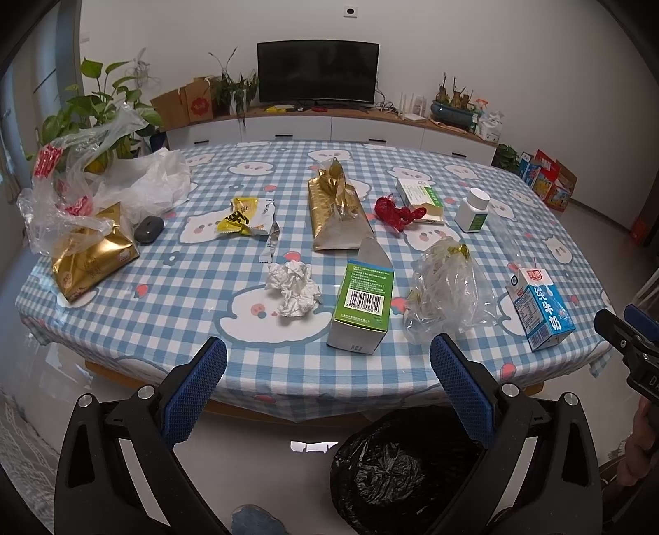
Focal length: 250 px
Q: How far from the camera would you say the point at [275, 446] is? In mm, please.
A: roughly 518 millimeters
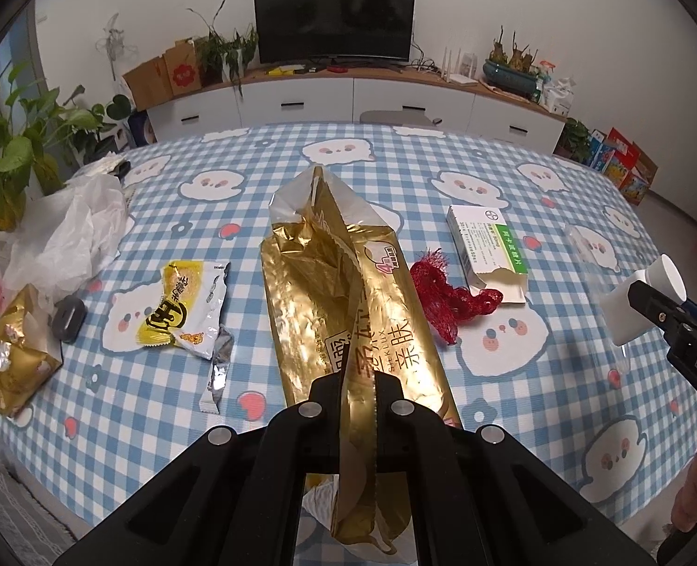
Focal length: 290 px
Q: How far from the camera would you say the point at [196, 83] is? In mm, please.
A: roughly 994 millimeters
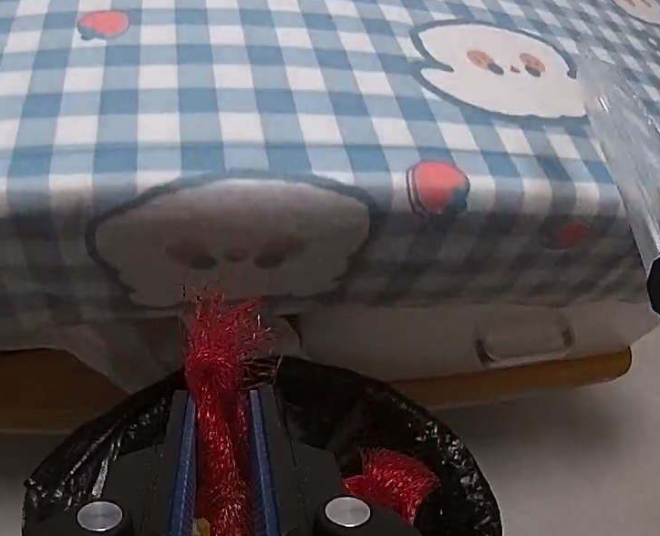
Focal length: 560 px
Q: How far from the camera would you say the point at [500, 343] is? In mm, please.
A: roughly 442 millimeters
